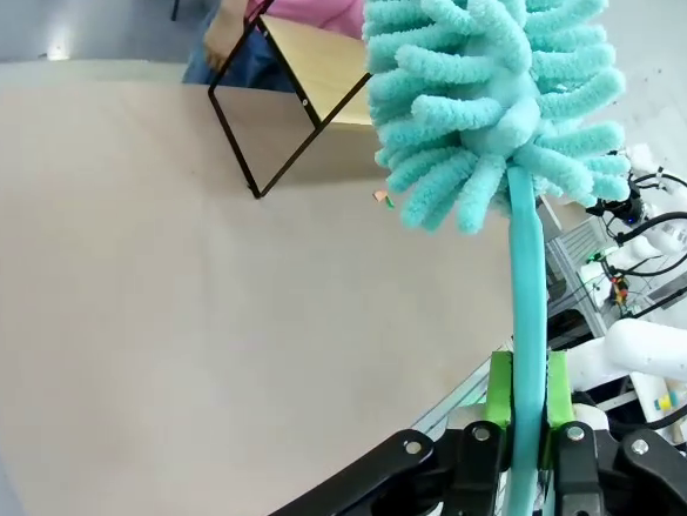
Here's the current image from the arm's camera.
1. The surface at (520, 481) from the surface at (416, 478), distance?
roughly 3.8 cm
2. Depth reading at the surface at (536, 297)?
roughly 11.3 cm
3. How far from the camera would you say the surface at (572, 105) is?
roughly 11.9 cm
